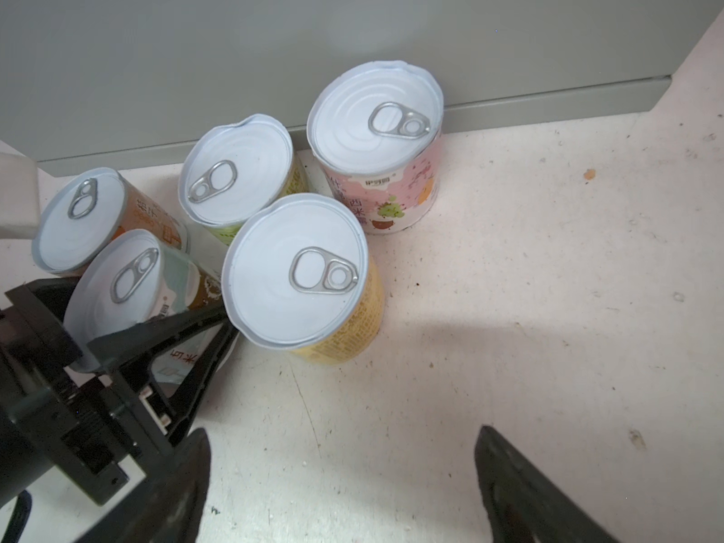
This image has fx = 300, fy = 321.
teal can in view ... yes
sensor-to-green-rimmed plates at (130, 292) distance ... can't see any green-rimmed plates
